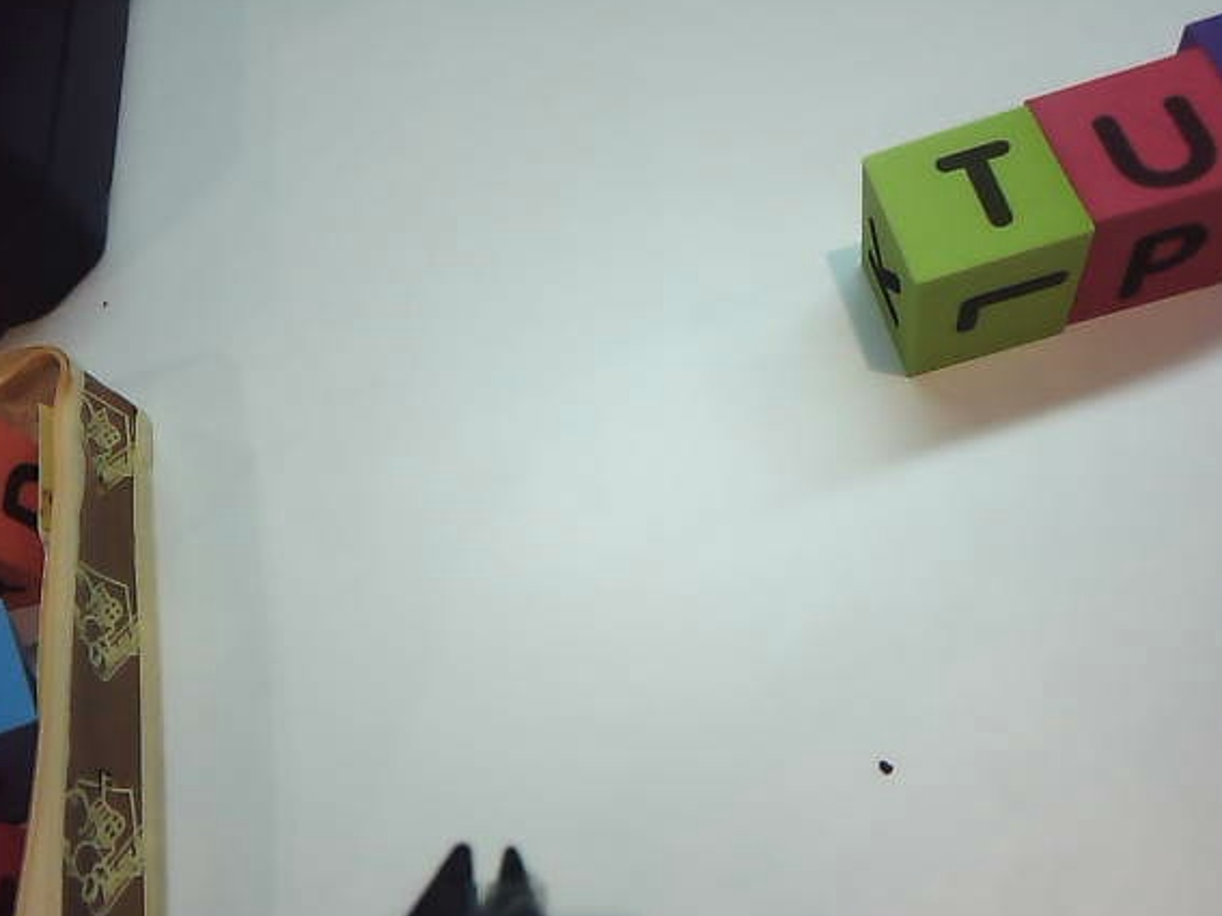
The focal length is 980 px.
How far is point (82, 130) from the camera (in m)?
0.454
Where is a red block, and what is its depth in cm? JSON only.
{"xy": [1151, 136], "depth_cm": 27.9}
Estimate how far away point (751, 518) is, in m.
0.314
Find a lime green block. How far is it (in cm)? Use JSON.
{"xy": [975, 216], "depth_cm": 28.2}
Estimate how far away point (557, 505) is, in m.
0.335
